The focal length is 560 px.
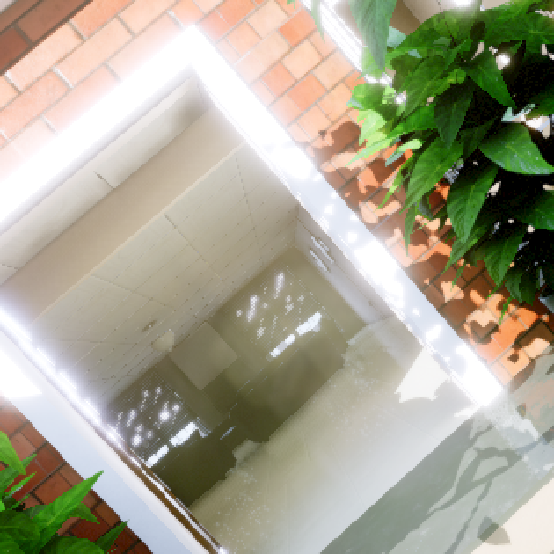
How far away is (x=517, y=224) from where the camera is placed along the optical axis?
1813 mm

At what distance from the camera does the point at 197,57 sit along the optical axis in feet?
9.28

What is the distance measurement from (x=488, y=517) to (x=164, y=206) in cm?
387

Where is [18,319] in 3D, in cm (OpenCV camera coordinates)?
(-208, 39, 483)

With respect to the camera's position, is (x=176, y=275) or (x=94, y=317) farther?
(x=176, y=275)

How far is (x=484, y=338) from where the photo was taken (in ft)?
8.73

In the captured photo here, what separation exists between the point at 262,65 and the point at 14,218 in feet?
4.43

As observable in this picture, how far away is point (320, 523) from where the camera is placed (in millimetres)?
2918

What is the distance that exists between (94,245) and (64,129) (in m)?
2.18

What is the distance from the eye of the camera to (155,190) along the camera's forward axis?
496 centimetres

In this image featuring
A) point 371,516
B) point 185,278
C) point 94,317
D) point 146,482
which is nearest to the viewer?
point 371,516

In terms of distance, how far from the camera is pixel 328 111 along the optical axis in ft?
9.27

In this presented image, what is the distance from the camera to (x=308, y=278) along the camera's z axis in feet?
48.6

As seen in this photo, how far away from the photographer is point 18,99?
285 centimetres

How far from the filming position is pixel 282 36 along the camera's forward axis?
113 inches

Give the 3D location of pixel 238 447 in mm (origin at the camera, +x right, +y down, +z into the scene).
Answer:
(-802, 3657, 11656)

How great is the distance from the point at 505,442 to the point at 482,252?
82 cm

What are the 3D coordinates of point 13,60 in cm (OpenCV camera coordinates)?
(-117, -94, 288)

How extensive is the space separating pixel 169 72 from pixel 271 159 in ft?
1.92

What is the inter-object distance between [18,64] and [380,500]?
2608 millimetres

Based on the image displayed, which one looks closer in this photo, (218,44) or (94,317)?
(218,44)

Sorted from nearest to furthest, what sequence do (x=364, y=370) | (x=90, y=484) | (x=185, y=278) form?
(x=90, y=484), (x=364, y=370), (x=185, y=278)

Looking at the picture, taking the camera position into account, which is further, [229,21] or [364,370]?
[364,370]
